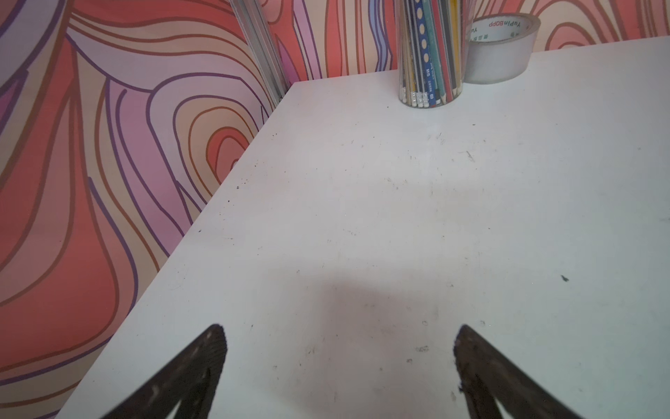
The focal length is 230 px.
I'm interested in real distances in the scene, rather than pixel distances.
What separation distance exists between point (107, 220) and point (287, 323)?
0.215 metres

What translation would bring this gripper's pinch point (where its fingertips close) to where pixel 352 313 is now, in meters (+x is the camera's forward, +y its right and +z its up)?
(0.083, 0.013, -0.026)

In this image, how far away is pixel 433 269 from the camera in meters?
0.183

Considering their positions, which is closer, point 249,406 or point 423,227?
point 249,406

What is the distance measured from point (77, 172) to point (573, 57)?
1.852 feet

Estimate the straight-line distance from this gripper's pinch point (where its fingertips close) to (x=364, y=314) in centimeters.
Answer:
8.8

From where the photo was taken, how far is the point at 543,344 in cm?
14.1

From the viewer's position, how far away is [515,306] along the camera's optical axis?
15.5 cm

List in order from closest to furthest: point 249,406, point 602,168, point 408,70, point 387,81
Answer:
point 249,406 < point 602,168 < point 408,70 < point 387,81

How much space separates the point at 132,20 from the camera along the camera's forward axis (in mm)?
249

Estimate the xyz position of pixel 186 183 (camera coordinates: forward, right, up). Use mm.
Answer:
(314, -199, 29)

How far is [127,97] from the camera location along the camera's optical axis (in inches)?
9.83

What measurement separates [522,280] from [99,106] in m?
0.393

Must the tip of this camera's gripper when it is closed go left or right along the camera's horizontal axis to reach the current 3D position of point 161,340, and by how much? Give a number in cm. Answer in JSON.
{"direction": "left", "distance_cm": 15.2}

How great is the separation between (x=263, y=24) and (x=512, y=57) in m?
0.385

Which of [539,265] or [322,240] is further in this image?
[322,240]

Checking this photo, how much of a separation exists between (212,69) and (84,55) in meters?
0.145

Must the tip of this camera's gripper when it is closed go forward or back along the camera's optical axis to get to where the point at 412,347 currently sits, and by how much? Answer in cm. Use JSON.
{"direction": "forward", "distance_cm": 6.1}

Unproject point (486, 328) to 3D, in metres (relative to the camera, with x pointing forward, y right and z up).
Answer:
(0.153, 0.099, -0.074)

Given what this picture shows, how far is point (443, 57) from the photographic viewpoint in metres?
0.269

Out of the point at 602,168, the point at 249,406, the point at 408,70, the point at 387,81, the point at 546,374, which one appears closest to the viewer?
the point at 546,374

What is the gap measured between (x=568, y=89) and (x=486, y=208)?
0.191 m

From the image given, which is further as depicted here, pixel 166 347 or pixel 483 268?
pixel 166 347

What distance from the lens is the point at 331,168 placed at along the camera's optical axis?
28.3 cm

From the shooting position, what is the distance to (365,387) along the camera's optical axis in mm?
150

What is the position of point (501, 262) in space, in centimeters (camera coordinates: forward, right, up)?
(17.4, 12.4, -3.9)

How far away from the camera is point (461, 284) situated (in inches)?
6.77
